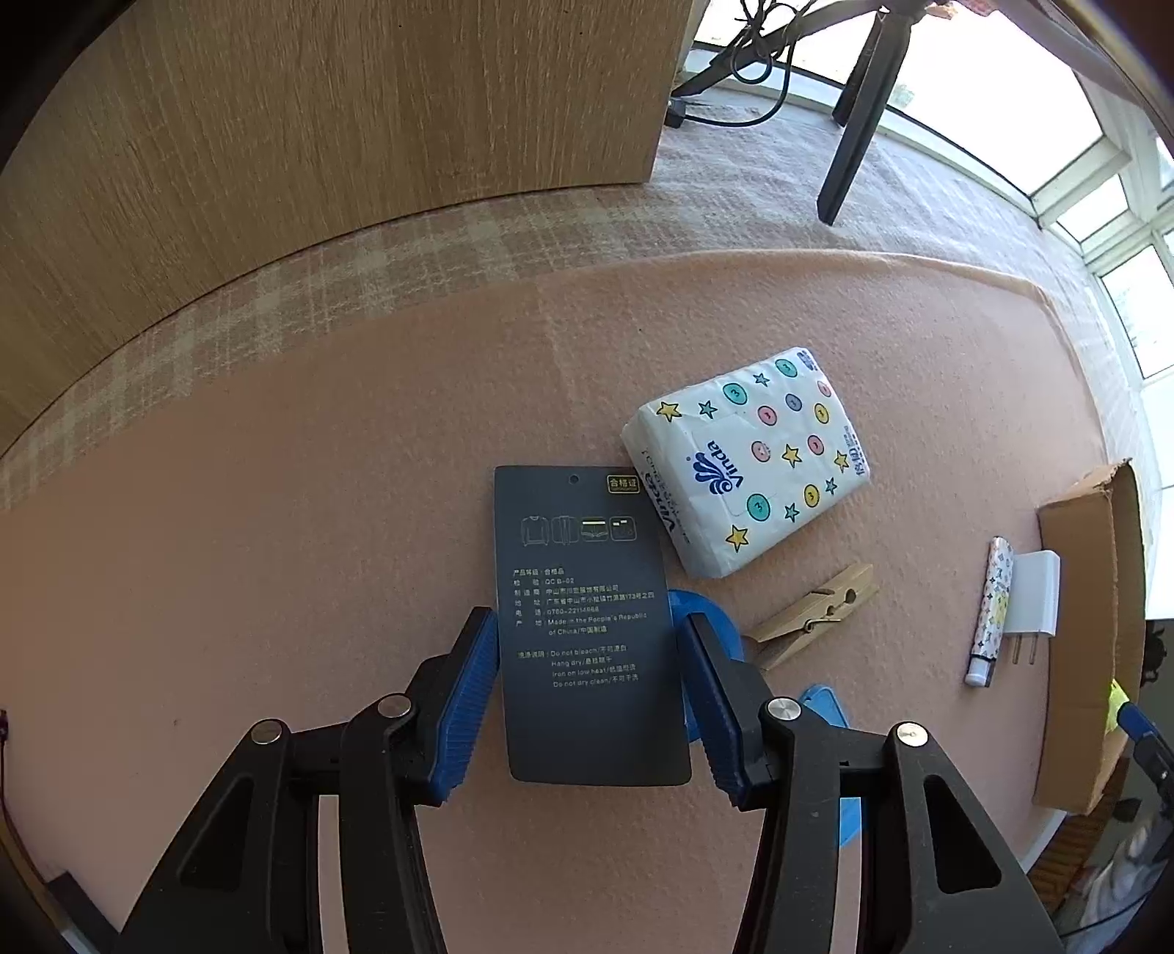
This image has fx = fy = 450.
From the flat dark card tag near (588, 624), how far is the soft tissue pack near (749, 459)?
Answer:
Approx. 6.6 cm.
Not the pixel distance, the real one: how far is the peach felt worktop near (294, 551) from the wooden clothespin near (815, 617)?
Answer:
Approx. 17.8 cm.
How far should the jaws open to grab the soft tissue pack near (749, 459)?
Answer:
Approx. 5.3 cm.
